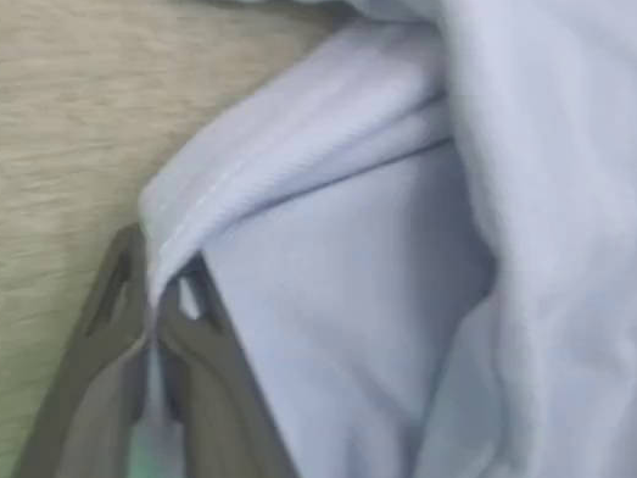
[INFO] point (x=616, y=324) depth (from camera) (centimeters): 16.0
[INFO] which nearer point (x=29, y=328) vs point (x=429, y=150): point (x=29, y=328)
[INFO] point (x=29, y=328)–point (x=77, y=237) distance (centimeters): 1.8
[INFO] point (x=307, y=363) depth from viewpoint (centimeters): 12.4
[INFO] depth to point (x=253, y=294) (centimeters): 11.9
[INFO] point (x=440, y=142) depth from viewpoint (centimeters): 14.3
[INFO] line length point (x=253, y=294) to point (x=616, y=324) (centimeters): 8.8
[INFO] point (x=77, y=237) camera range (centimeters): 10.1
